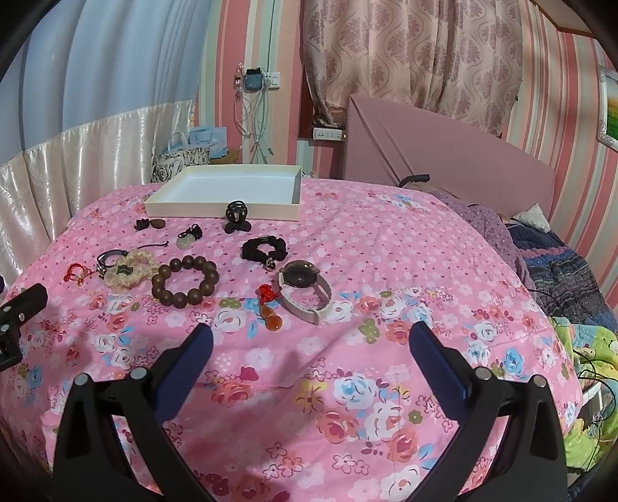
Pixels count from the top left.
deeper of the black scrunchie seen at <264, 249> and the pink headboard seen at <443, 154> ... pink headboard
the watch seen at <306, 286> depth estimate (cm) ... 29.8
point <312, 454> ↔ the cream scrunchie seen at <129, 269> distance (cm) ... 32.3
larger camera distance the shallow white tray seen at <186, 211> or the jade pendant seen at <189, 238> ... shallow white tray
est. distance the jade pendant seen at <189, 238> to the shallow white tray seen at <186, 211> (cm) ... 9.5
